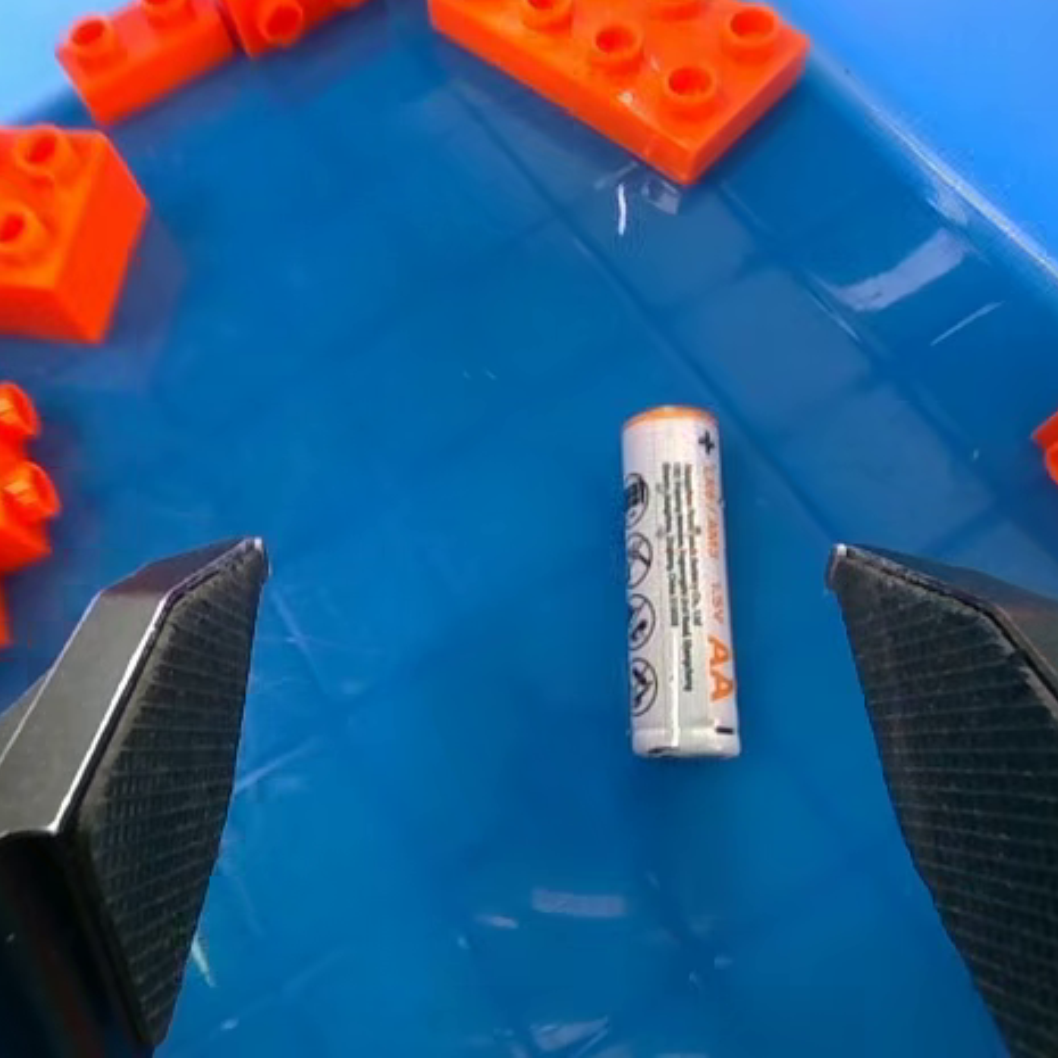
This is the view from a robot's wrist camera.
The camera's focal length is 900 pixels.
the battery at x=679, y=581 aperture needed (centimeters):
1.3
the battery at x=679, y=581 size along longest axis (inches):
2.0
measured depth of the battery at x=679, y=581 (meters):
0.122
